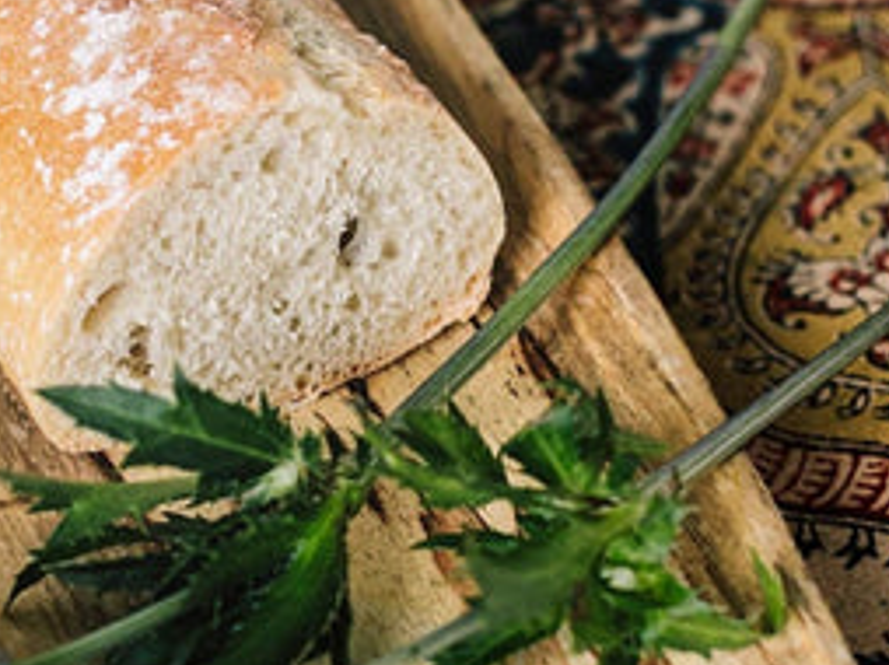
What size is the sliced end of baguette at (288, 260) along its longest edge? about 73 millimetres
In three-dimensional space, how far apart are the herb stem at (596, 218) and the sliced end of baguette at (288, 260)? about 49 millimetres
